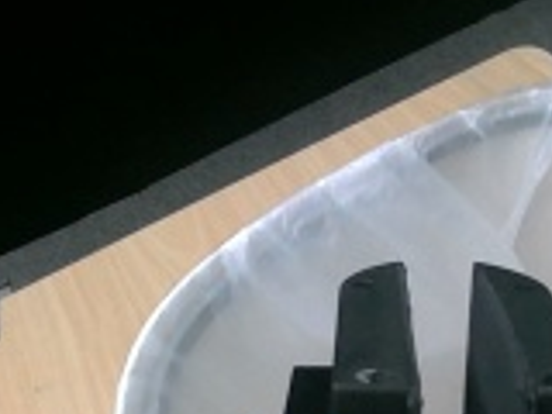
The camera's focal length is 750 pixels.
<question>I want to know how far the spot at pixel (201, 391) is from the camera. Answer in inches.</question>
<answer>Estimated at 8.8 inches.</answer>
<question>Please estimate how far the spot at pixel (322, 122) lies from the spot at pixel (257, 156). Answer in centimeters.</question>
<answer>About 15.4 centimeters, straight-line.</answer>
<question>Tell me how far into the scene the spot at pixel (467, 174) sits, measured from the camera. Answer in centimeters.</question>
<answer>Somewhere near 25.1 centimeters.</answer>
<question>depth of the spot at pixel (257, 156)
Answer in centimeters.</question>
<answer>It's about 152.4 centimeters away.</answer>
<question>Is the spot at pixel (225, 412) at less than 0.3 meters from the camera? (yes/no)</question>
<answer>Yes</answer>
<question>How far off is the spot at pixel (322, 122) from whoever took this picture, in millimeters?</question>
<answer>Maybe 1553 millimeters.</answer>
